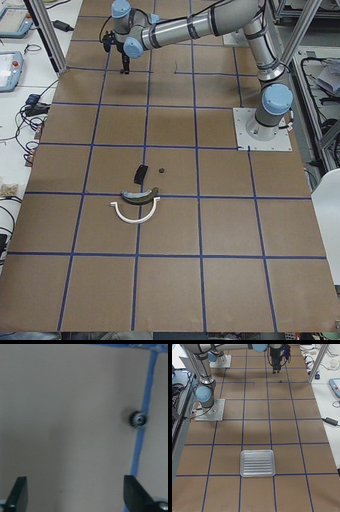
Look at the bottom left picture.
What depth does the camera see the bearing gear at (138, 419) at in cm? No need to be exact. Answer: 25 cm
